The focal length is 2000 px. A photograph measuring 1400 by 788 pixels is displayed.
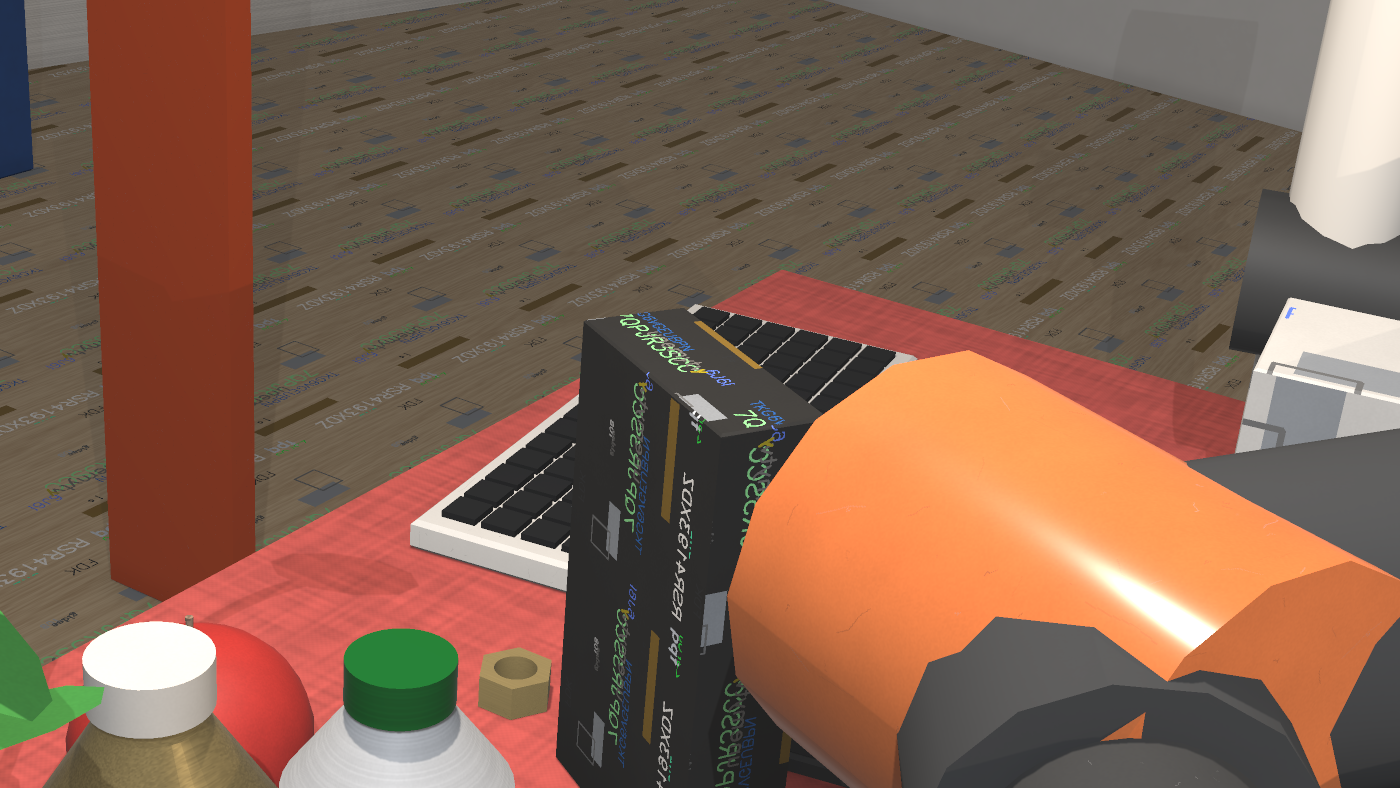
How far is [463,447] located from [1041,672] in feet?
1.92

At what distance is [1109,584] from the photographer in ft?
1.31

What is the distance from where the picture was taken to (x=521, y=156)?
368.0 cm

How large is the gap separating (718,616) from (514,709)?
159 mm

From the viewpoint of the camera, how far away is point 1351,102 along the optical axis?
79.0 cm

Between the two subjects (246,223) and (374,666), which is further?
(246,223)

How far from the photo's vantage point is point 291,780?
53.4 cm

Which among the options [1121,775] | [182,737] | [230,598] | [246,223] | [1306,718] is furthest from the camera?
[246,223]

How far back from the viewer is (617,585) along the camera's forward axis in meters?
0.65

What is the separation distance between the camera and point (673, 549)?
24.20 inches

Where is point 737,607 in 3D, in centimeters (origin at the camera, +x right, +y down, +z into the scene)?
(0.9, 5.0, 46.9)

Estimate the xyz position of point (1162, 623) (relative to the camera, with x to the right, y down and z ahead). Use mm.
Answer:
(90, 45, 388)

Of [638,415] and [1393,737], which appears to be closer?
[1393,737]

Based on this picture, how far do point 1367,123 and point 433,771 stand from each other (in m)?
0.47

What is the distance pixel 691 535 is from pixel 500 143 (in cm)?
320.1

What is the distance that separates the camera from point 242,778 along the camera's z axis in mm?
476

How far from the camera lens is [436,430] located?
2.59 m
